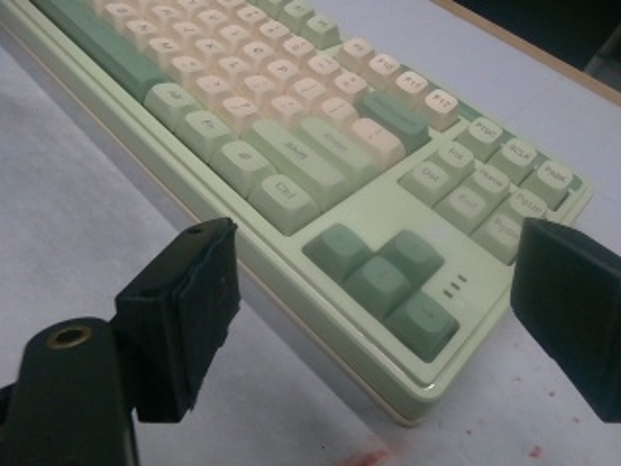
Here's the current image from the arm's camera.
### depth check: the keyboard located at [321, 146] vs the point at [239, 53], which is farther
The point at [239, 53]

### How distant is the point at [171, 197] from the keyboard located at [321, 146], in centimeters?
6.6 centimeters

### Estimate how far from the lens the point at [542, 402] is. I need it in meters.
0.151 meters

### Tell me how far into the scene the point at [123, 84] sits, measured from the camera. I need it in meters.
0.192 meters

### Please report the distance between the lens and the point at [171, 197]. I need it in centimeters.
17.9 centimeters

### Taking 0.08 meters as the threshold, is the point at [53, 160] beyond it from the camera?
Yes

